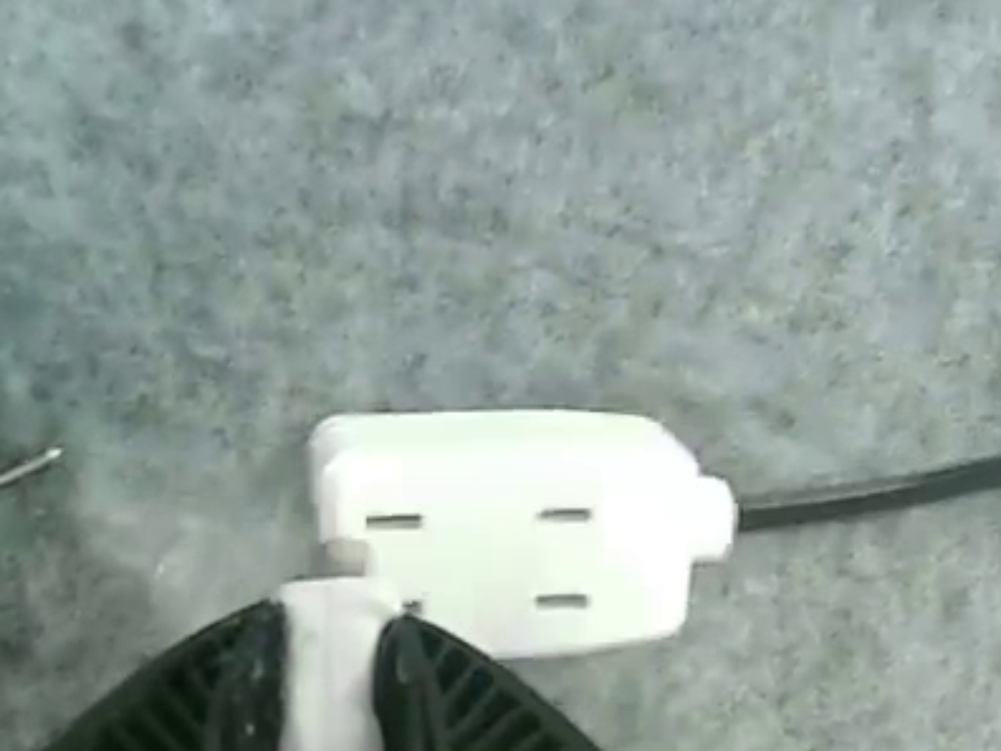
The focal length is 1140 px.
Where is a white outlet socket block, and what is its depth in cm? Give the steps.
Location: (534, 532)
Edge pixels: (521, 410), (529, 655)
Size in pixels = sqrt((529 - 521)^2 + (655 - 410)^2) = 245 px
True size: about 3.3 cm
Depth = focal length * true size / size in pixels = 1140 * 3.3 / 245 = 15.4 cm
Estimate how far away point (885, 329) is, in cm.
18.0
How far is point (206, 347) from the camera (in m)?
0.151
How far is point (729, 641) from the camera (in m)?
0.183
